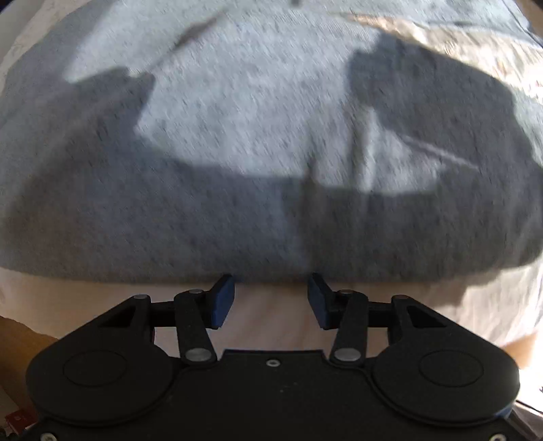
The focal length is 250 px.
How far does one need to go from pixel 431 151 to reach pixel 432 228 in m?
0.046

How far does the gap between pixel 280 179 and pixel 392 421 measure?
117mm

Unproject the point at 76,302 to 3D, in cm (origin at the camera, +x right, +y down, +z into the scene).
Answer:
(-15.4, 6.3, 14.4)

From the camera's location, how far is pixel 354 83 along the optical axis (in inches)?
5.21

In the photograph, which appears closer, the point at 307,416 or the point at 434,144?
the point at 307,416

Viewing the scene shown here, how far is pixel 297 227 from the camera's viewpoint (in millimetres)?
129

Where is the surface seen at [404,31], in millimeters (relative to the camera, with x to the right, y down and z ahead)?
(105, -154, 138)

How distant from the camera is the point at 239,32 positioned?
146mm

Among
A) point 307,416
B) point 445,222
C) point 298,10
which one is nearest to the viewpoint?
point 307,416

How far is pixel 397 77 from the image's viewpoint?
132mm

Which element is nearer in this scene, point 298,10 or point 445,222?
point 445,222

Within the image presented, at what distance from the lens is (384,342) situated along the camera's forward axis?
12.2 cm

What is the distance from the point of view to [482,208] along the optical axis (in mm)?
118

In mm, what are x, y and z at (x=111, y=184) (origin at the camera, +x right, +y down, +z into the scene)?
(-107, -24, 139)

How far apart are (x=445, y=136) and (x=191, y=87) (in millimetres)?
166

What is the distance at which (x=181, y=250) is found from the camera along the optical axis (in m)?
0.134

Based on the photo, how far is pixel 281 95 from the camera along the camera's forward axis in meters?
0.135

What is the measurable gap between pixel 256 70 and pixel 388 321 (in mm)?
154

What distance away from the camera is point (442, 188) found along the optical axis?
0.401 ft

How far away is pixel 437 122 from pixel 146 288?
0.214 meters

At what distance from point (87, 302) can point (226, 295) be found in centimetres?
12.3

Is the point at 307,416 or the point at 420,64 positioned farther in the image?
the point at 420,64

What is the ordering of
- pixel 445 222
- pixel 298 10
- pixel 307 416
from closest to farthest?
pixel 307 416
pixel 445 222
pixel 298 10
